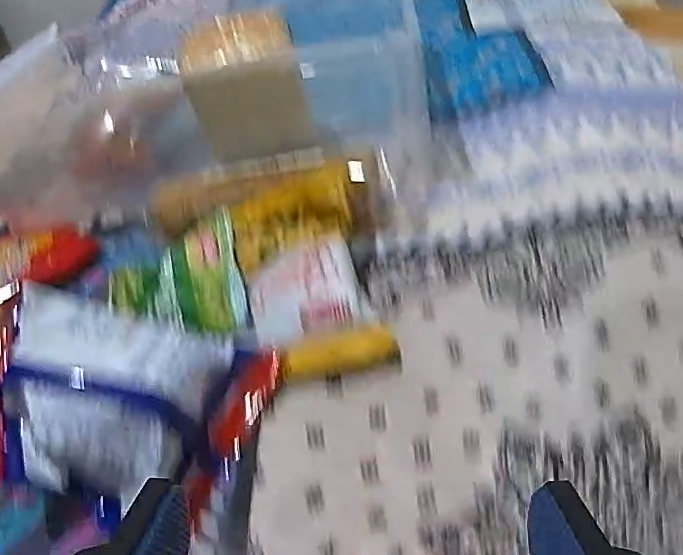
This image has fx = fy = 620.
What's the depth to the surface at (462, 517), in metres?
Somewhere near 0.171 m.
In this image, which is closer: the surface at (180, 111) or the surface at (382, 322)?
The surface at (382, 322) is in front.
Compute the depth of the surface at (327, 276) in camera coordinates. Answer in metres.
About 0.222 m from the camera.
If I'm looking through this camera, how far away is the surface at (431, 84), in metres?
About 0.356 m from the camera.
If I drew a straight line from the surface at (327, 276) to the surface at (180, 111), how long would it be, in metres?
I'd say 0.112 m.
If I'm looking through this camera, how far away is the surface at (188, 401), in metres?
Estimated at 0.190 m.
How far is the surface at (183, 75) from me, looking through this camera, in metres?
The surface at (183, 75) sits about 0.257 m away.
